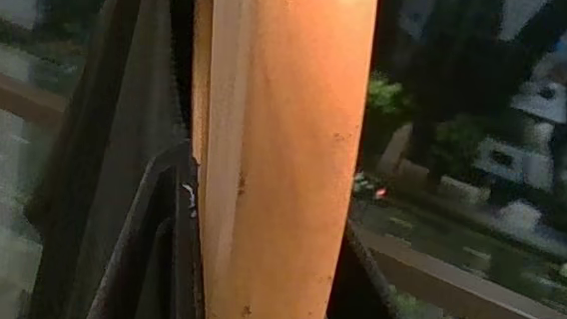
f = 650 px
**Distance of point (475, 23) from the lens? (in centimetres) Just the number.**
61

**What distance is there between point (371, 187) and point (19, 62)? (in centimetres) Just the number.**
47

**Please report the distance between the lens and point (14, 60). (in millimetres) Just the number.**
806

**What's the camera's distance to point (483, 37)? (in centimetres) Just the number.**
61

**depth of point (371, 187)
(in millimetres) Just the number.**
688

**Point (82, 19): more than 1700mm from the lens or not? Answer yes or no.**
no

